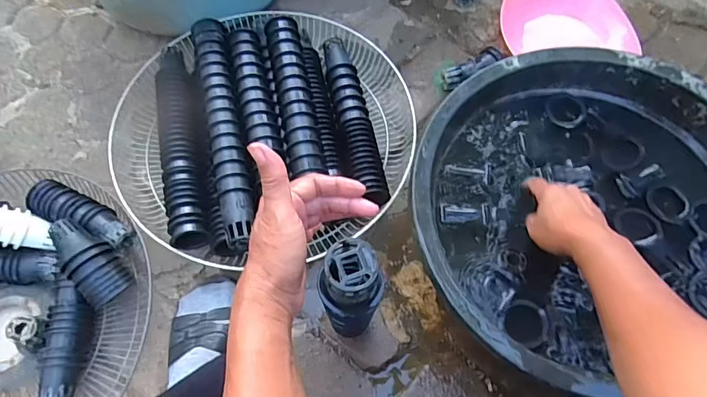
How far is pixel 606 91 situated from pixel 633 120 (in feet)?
0.169

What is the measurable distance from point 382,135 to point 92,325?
19.00 inches

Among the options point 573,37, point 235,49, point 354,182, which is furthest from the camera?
point 573,37

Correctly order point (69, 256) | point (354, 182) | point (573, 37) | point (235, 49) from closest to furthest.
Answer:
point (354, 182)
point (69, 256)
point (235, 49)
point (573, 37)

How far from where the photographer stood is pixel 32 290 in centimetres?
61.9

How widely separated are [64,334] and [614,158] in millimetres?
730

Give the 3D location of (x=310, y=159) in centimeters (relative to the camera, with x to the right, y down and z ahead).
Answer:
(-5.7, -5.1, 60.0)

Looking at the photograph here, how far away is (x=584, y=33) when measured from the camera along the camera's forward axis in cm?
80.4

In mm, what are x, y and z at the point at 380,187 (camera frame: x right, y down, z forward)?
(36, -15, 613)

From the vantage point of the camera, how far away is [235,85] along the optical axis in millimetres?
652

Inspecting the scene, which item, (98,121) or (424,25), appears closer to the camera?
(98,121)

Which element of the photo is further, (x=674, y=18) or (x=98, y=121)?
(x=674, y=18)

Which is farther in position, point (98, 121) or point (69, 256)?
point (98, 121)

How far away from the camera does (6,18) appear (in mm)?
814

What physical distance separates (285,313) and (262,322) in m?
0.020

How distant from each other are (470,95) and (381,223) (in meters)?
0.223

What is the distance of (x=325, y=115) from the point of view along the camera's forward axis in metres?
0.681

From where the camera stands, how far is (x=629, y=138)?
60.2cm

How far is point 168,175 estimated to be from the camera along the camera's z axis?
0.611 metres

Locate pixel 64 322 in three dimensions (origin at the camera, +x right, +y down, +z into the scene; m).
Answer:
(-0.359, 0.155, 0.556)

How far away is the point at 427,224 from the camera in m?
0.524

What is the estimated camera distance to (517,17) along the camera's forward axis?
0.816 meters

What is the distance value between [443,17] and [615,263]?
2.065ft
